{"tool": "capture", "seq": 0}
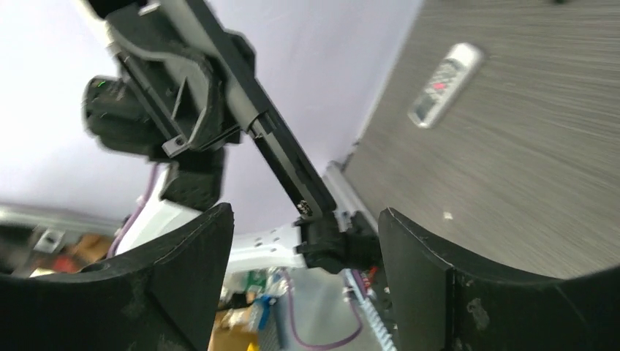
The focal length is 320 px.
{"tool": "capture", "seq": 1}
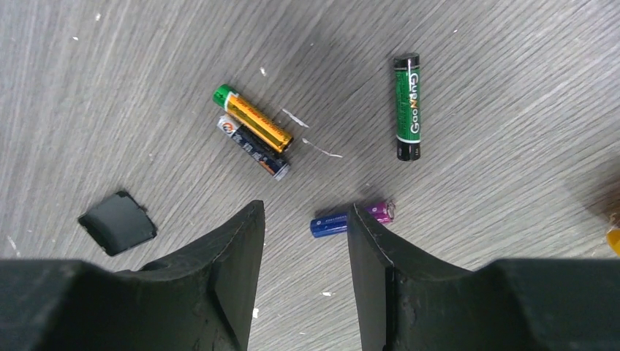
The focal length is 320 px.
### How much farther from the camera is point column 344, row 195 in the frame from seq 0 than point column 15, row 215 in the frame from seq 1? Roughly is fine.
450 mm

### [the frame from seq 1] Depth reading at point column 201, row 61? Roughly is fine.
about 153 mm

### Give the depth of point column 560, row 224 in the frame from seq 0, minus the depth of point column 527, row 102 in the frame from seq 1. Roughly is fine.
189 mm

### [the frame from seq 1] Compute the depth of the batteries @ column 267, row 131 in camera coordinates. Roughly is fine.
about 150 mm

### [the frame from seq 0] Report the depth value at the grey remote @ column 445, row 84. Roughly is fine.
about 480 mm

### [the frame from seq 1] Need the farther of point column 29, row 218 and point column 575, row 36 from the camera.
point column 29, row 218

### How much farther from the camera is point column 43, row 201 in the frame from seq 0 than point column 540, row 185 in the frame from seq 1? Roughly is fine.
553 mm

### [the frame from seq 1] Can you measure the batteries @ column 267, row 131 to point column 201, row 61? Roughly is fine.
about 47 mm

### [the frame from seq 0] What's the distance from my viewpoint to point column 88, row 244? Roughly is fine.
about 730 mm

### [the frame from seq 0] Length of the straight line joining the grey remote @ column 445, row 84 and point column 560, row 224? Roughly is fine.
about 257 mm

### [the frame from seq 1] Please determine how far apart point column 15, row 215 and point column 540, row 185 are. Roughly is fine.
about 374 mm

